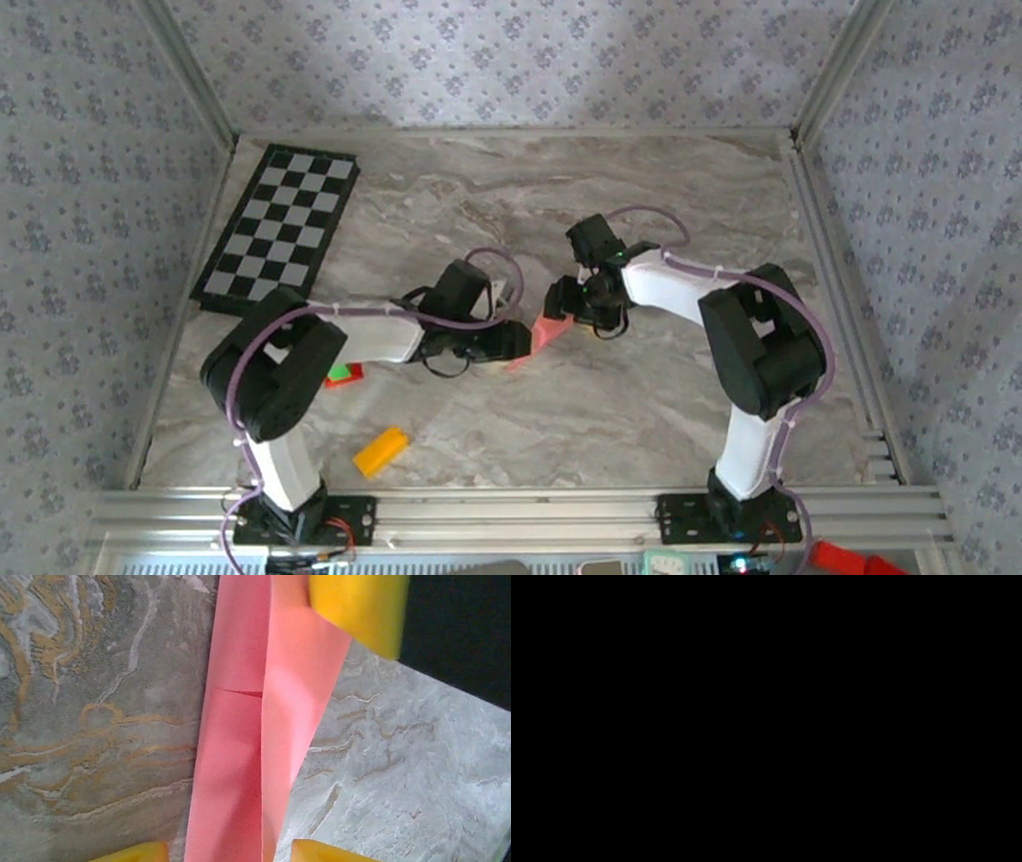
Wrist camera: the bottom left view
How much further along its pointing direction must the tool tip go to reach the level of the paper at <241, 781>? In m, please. 0.018 metres
